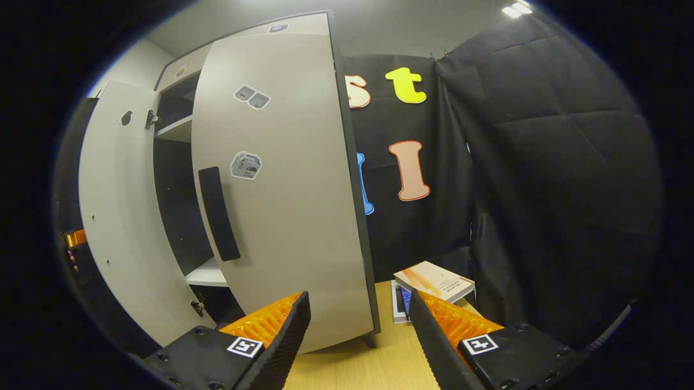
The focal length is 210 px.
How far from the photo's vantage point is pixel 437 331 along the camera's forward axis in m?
0.073

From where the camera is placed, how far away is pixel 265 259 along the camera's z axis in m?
0.290

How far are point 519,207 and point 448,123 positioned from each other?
1.817 ft

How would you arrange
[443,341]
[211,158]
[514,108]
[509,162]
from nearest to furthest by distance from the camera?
[443,341], [211,158], [514,108], [509,162]

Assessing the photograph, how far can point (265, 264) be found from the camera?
29.1 centimetres

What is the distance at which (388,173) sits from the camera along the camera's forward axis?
0.821 m

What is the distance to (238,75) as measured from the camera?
24.2 cm

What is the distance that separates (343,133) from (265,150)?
4.95 inches

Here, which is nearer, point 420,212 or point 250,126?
point 250,126

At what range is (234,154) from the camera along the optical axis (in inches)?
10.30

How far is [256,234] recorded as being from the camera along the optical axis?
0.283 m

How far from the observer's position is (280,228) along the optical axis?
0.295 metres

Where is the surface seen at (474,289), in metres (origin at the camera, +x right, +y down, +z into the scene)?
(0.628, 0.519, 0.754)

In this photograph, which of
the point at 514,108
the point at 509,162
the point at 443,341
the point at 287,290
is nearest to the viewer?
the point at 443,341

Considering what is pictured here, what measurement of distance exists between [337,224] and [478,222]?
0.779m

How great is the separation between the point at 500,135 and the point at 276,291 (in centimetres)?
88.6

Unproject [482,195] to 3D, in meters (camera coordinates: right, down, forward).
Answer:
(0.603, -0.010, 0.765)

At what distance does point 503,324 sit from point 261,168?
113.9 cm

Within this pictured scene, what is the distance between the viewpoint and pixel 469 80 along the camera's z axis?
652mm

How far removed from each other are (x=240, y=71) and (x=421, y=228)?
2.938ft

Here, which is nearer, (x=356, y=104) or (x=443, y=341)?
(x=443, y=341)

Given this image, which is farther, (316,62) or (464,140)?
(464,140)

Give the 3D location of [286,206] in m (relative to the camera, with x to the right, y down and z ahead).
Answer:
(-0.092, 0.019, 0.296)
